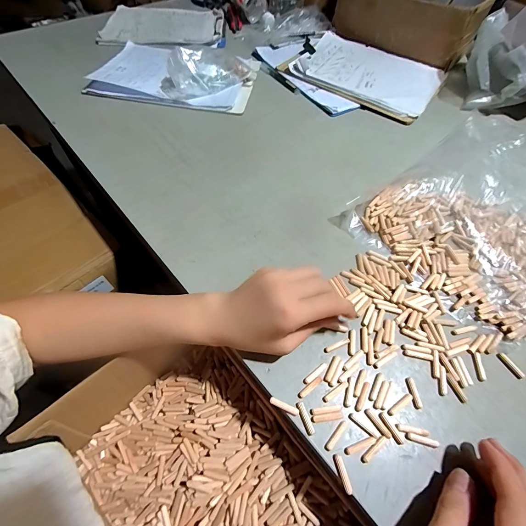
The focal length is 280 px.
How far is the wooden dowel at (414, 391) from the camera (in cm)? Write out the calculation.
Edge pixels: (407, 377), (419, 409)
True size ≈ 3.5 cm
Apparent size = √((419 − 407)² + (409 − 377)²) = 34 px
Distance from the camera = focal length × true size / apparent size = 280 × 3.5 / 34 = 28.8 cm
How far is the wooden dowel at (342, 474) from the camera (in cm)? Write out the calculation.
Edge pixels: (335, 453), (350, 495)
True size ≈ 4.0 cm
Apparent size = √((350 − 335)² + (495 − 453)²) = 45 px
Distance from the camera = focal length × true size / apparent size = 280 × 4.0 / 45 = 24.9 cm
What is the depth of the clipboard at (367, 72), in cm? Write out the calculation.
Edge pixels: (300, 56), (427, 106)
True size ≈ 30.8 cm
Apparent size = √((427 − 300)² + (106 − 56)²) = 136 px
Distance from the camera = focal length × true size / apparent size = 280 × 30.8 / 136 = 63.4 cm
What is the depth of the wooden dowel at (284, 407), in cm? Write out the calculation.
Edge pixels: (269, 400), (299, 413)
True size ≈ 3.2 cm
Apparent size = √((299 − 269)² + (413 − 400)²) = 33 px
Distance from the camera = focal length × true size / apparent size = 280 × 3.2 / 33 = 27.2 cm
